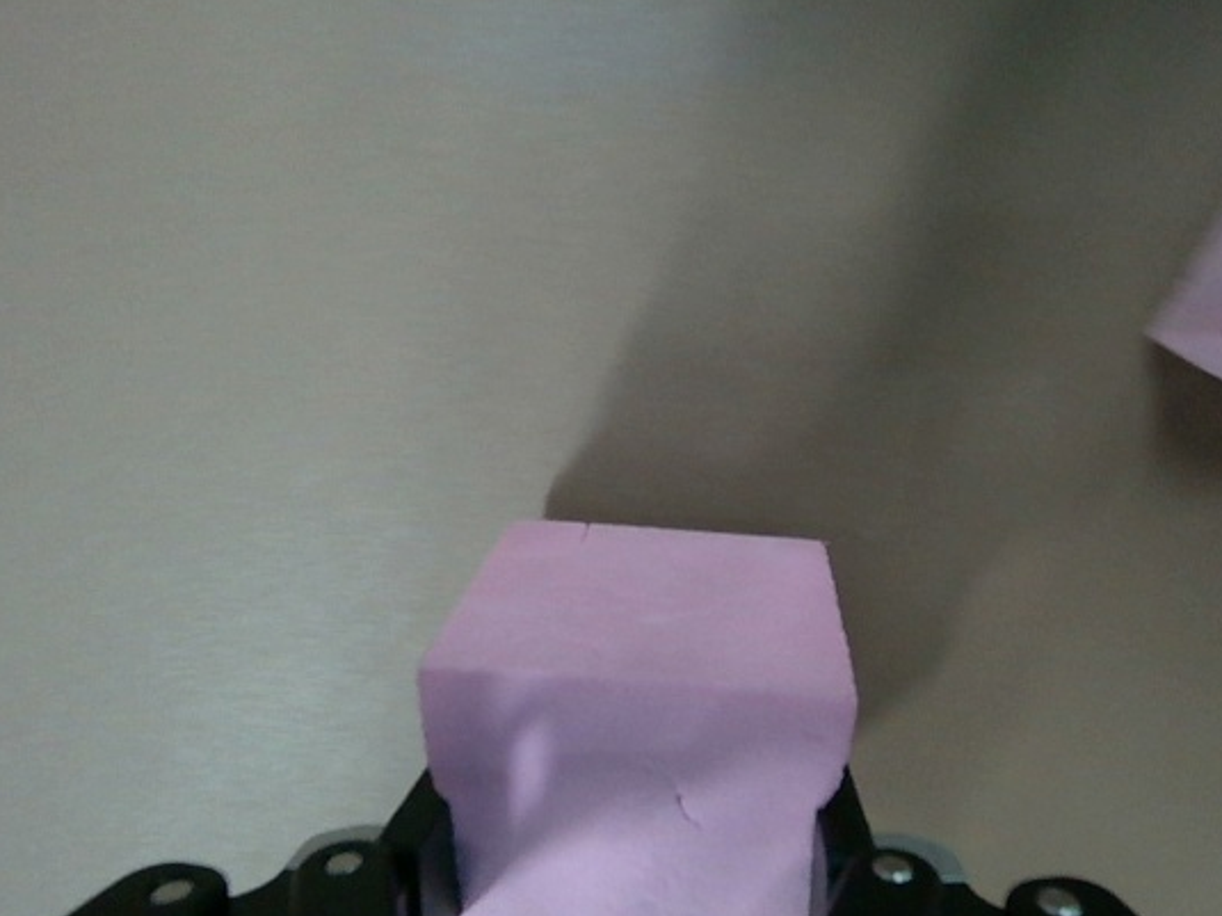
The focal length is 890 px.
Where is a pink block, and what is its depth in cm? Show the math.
Location: (640, 702)
Edges: (428, 751), (836, 782)
Span in the image = √((836 − 428)² + (782 − 751)²) = 409 px
Actual span ≈ 5.8 cm
Distance = focal length × actual span ÷ span in the image = 890 × 5.8 ÷ 409 = 12.6 cm
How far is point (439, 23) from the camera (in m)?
0.170
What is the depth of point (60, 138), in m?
0.174
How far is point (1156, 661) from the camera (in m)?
0.193
